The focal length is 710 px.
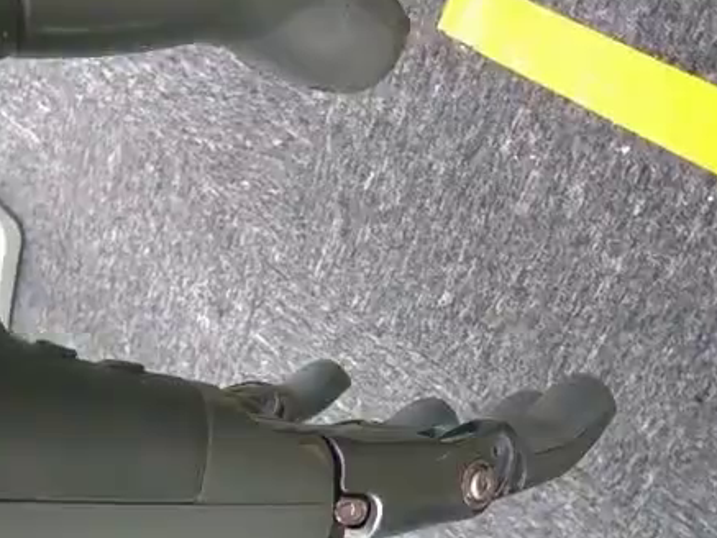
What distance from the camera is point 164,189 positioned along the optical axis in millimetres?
1027

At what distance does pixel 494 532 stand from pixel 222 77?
2.108 feet

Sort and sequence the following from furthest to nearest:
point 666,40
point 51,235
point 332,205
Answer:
point 51,235 → point 332,205 → point 666,40

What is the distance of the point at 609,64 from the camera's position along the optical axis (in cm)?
61.2

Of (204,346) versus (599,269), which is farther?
(204,346)

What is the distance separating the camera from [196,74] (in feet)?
3.108

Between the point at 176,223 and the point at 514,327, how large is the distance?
1.737 feet

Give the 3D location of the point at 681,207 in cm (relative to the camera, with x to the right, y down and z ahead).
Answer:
(28.0, -5.3, 59.3)

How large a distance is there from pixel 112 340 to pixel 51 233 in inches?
8.48

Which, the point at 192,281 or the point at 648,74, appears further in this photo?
the point at 192,281

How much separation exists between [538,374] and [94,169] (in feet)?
2.504

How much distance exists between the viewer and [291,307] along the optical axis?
910 mm

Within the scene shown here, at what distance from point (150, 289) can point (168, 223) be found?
11.6 centimetres

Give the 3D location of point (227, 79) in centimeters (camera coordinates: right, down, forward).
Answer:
(-16.3, -23.8, 91.5)

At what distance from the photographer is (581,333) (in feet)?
2.200

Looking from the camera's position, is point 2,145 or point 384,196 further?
point 2,145

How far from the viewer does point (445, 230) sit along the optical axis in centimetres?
74.8

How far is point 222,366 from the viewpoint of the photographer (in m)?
1.016

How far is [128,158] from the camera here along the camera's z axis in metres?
1.065

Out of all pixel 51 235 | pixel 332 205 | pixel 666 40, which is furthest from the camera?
pixel 51 235

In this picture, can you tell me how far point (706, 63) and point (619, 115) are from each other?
0.082 metres

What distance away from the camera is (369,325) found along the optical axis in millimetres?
835

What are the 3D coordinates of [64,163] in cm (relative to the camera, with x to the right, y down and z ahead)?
(-46.3, -16.7, 117.0)
